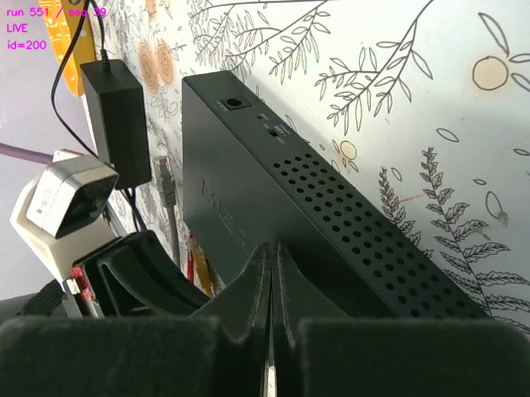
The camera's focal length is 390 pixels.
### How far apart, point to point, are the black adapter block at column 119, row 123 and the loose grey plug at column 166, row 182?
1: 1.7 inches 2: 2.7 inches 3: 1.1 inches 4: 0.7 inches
2

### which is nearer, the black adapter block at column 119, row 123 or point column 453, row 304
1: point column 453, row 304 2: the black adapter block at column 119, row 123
1

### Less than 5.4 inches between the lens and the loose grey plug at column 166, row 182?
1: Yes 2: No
2

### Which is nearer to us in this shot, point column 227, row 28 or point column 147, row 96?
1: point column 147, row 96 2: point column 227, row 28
2

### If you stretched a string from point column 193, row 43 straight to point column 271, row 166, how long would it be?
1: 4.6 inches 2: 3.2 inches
1

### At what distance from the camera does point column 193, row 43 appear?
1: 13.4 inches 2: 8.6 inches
2

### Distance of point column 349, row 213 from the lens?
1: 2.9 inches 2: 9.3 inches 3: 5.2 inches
3

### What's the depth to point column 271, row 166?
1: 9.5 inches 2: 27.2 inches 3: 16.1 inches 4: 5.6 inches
4

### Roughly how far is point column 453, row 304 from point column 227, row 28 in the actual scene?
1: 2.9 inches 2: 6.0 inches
2

